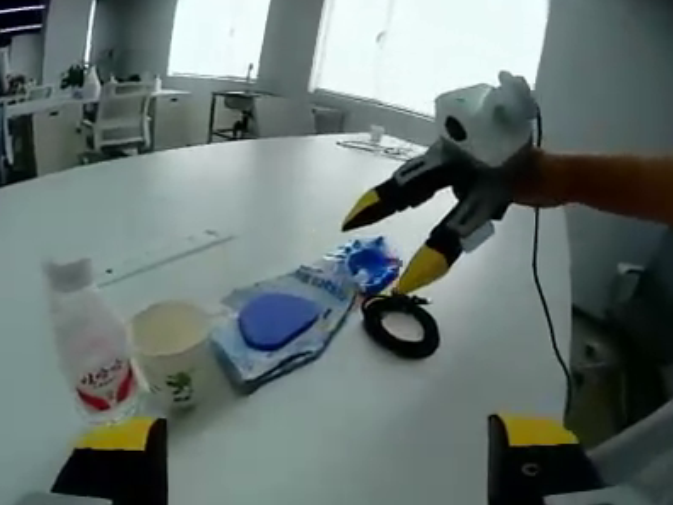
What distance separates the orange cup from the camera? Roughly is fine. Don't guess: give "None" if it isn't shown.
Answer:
None
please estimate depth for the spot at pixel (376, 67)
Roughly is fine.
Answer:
2502 millimeters.
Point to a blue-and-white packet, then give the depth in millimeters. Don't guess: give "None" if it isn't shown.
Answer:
(279, 327), 400 millimeters
